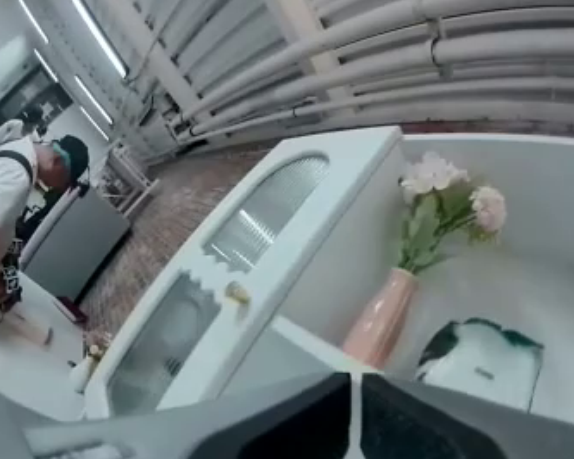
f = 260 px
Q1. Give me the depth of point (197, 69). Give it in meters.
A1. 2.554 m

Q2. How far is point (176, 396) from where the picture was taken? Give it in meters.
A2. 0.255 m

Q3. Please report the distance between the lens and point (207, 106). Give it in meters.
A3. 2.107 m

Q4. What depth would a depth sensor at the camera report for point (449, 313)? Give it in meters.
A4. 0.355 m

